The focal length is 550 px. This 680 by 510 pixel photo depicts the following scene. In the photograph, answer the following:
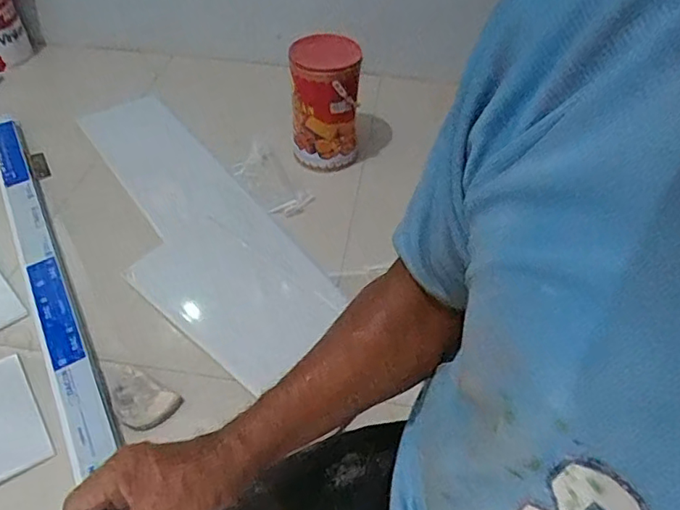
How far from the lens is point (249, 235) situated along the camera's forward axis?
1095 millimetres

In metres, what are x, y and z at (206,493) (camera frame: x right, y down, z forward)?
(-0.103, 0.184, 0.425)

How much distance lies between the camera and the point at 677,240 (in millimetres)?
181

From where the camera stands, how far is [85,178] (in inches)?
48.65

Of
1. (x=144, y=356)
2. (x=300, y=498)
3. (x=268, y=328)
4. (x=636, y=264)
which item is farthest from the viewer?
(x=144, y=356)

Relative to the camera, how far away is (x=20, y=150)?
120.1cm

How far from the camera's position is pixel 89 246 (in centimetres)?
122.9

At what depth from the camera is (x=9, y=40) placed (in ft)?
4.905

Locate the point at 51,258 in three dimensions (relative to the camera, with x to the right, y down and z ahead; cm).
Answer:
(-52.2, 0.7, 99.9)

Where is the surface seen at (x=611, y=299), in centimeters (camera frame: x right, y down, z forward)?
(10.1, 1.7, 20.5)

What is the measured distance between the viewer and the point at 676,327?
0.602 ft

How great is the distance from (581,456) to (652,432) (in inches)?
1.48

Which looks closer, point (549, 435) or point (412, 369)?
point (549, 435)

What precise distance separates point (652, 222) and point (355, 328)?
1.007 feet

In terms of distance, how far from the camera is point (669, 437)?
0.627 feet

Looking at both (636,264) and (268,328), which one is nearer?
(636,264)

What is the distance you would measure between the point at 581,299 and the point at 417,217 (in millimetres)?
218

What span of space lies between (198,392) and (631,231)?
773mm

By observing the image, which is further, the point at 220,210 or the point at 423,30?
the point at 423,30

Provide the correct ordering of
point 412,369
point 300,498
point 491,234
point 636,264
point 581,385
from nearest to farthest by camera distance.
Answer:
point 636,264, point 581,385, point 491,234, point 412,369, point 300,498

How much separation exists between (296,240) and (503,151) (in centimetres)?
87.3

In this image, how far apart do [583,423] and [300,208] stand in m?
0.961

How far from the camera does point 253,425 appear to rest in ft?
1.464
